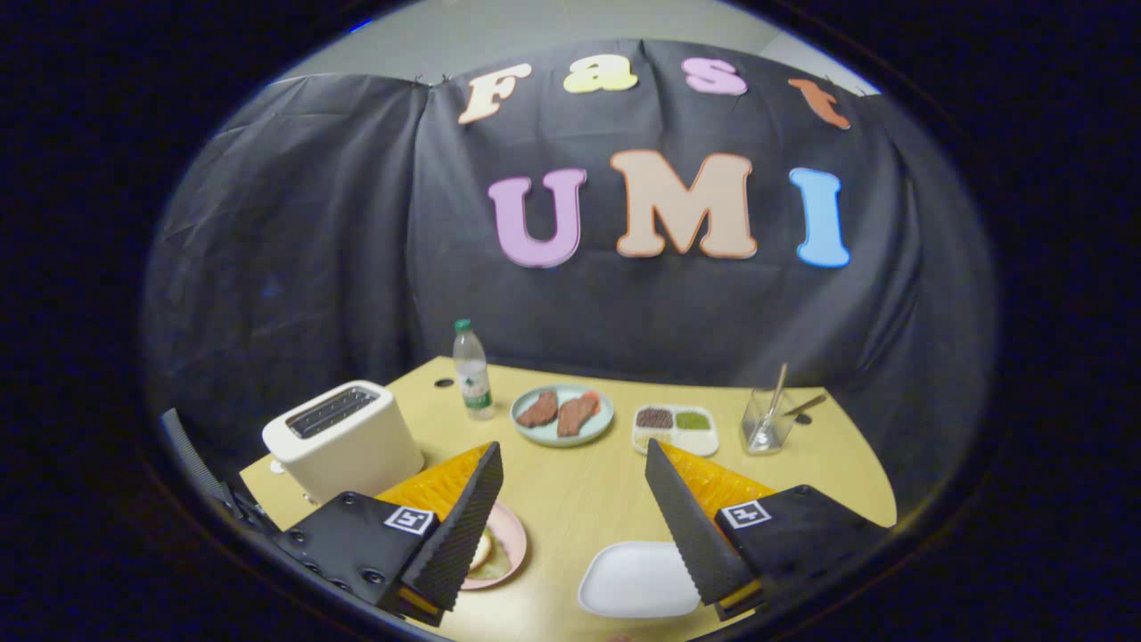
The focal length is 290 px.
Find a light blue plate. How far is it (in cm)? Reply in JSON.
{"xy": [545, 433], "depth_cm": 53.1}
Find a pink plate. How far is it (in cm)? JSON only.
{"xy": [504, 524], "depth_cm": 28.7}
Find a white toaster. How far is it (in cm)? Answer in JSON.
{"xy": [370, 456], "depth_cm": 28.2}
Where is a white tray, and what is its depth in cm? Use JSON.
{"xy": [699, 442], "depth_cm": 46.7}
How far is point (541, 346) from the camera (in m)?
0.877
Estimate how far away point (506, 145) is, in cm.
69.4
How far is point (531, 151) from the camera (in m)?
0.681
